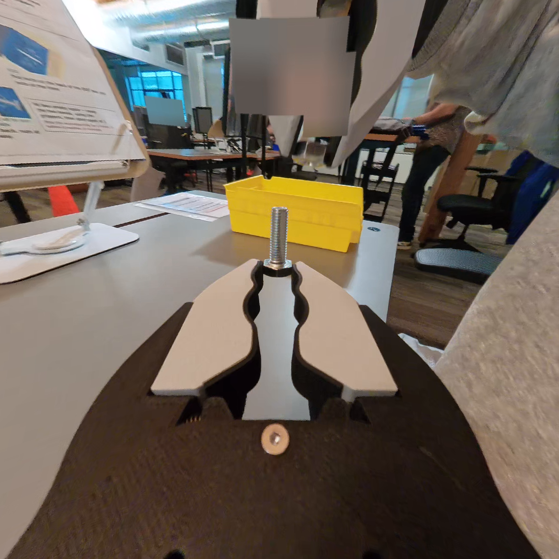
[request] Let me know whether the silver bolt at (x=279, y=234) is farther from the camera than 11 inches.
[reply] No.
[request] Find the distance between the grey table at (x=121, y=302) and the camera.
[reply] 12 inches.
[request] Which one is farther, camera-wise: the spot at (x=43, y=215) or the document stand at (x=60, y=121)?
[reply] The spot at (x=43, y=215).
